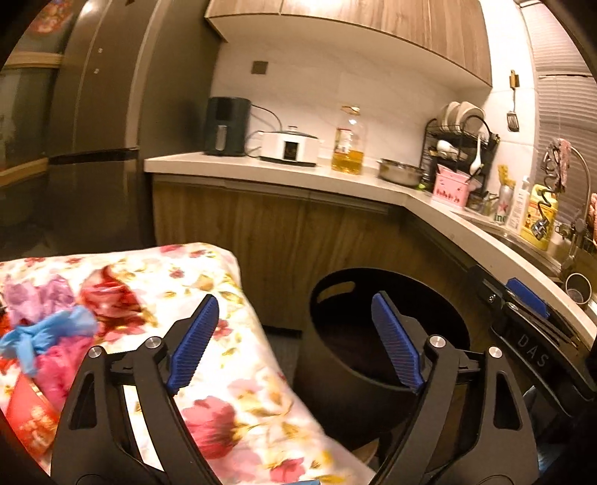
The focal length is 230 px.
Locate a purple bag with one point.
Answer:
(30, 299)

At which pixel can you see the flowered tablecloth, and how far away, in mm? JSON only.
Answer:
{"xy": [231, 396], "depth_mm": 194}

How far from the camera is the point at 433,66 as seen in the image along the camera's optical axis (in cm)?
81.4

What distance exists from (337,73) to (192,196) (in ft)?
3.45

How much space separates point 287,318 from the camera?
0.99m

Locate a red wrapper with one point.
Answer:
(30, 422)

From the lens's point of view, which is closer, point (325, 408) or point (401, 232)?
point (325, 408)

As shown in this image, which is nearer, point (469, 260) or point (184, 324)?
point (184, 324)

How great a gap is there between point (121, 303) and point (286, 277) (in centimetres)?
70.2

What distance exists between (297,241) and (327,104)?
849mm

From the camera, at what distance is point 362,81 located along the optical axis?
1066mm

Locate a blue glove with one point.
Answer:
(49,332)

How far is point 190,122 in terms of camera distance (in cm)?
98.7

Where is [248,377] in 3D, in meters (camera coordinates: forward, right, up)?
(0.220, -0.054, -0.160)

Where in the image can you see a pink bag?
(56, 369)

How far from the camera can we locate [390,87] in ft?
3.49

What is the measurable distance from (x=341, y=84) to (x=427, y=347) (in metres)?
1.39

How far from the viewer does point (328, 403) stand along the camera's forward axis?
0.20m

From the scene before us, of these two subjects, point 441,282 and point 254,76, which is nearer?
point 441,282

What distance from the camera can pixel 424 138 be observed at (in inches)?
45.93

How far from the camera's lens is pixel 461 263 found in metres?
0.43

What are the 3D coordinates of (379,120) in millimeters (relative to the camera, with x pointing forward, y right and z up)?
(1154, 496, 695)
